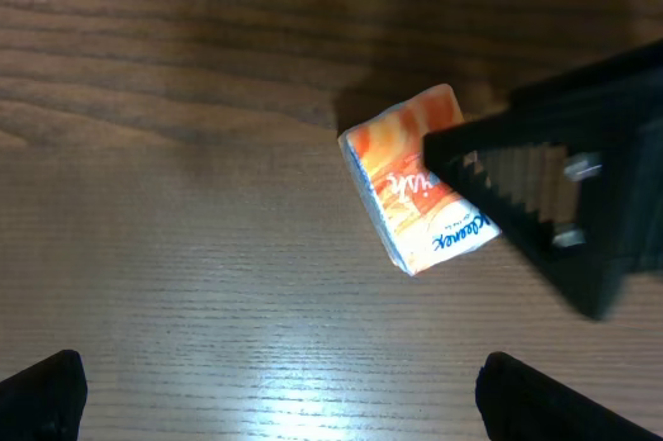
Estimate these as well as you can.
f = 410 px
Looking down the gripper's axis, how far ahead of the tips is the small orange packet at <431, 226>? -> 0.095 metres.
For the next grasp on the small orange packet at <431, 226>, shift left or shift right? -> Right.
